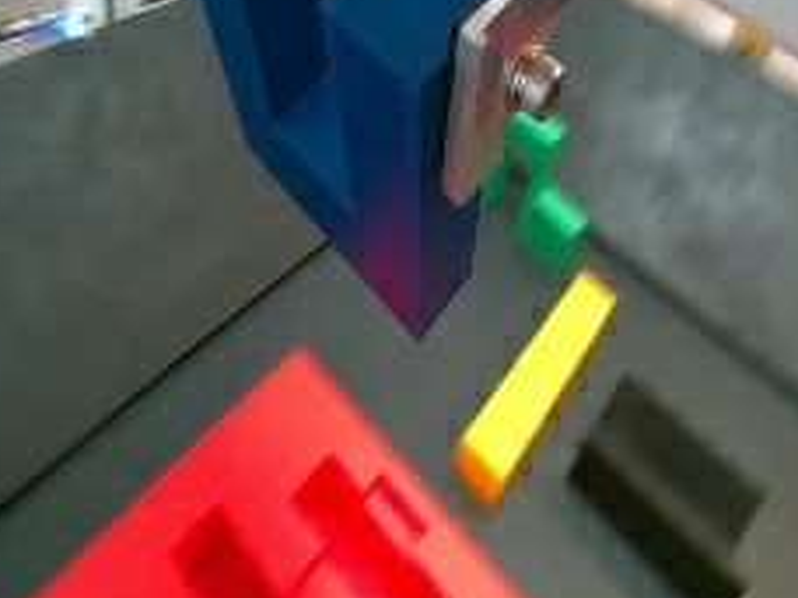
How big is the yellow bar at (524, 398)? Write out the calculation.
Real size: about 20.7 cm
Edges: (468, 488), (598, 280)
Size in pixels = sqrt((598 - 468)^2 + (488 - 280)^2) = 245 px
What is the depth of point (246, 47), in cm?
17.8
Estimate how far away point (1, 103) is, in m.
0.376
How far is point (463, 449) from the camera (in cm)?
41.3
